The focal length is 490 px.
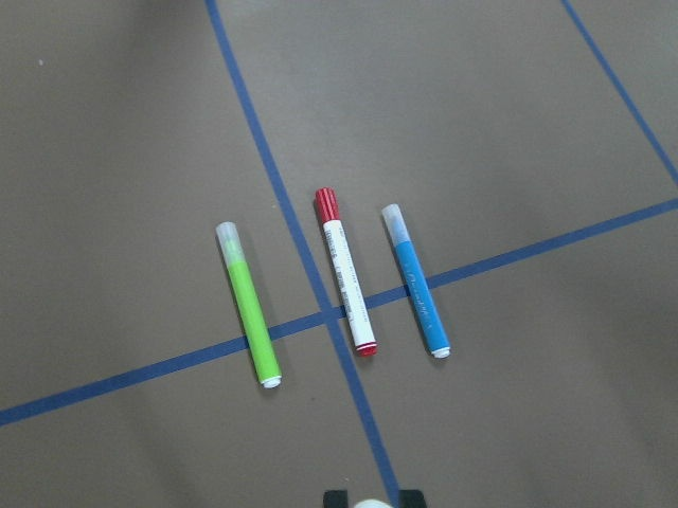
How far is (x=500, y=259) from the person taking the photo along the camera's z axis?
1.430ft

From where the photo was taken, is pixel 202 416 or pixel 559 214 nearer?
pixel 202 416

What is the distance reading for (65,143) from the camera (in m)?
0.407

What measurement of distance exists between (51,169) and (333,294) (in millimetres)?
249

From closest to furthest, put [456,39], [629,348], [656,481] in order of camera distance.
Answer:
[656,481], [629,348], [456,39]

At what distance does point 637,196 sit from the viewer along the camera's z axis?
0.487 meters

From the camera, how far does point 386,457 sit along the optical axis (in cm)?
36.2

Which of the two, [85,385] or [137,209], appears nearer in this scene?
[85,385]

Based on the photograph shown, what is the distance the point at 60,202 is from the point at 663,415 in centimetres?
52.3

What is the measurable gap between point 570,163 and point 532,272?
0.131 meters

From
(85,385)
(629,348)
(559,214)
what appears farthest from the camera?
(559,214)

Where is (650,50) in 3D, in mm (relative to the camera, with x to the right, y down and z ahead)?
(361, -239, 566)

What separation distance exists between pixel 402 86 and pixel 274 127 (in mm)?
137

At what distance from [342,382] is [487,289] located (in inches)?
5.92

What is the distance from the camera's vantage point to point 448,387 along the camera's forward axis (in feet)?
1.272

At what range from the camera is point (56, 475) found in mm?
323

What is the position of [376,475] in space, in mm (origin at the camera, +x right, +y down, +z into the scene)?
(27, 159, 356)

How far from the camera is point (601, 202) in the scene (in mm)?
477

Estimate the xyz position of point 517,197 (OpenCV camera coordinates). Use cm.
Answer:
(16.8, -5.5, 46.3)

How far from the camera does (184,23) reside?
46.9 centimetres

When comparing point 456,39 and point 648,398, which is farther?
point 456,39

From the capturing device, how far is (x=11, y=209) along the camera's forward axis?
1.247ft

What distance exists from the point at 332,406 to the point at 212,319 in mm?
113
